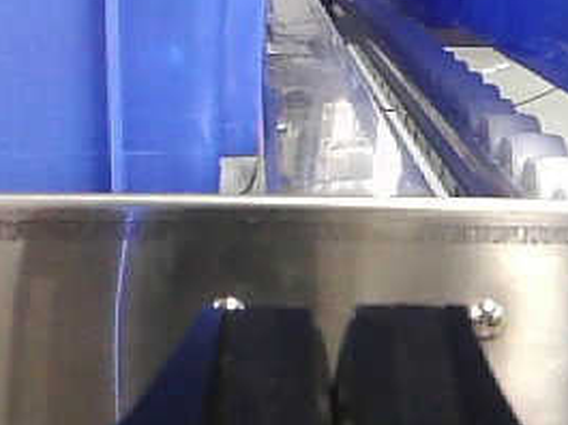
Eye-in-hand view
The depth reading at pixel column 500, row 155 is 41.0 cm.
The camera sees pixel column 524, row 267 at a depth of 24.2 cm.
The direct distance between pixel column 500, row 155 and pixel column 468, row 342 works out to 31.5 cm.
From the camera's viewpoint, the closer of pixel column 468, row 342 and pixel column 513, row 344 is pixel column 468, row 342.
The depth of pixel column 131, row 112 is 25.5 cm.
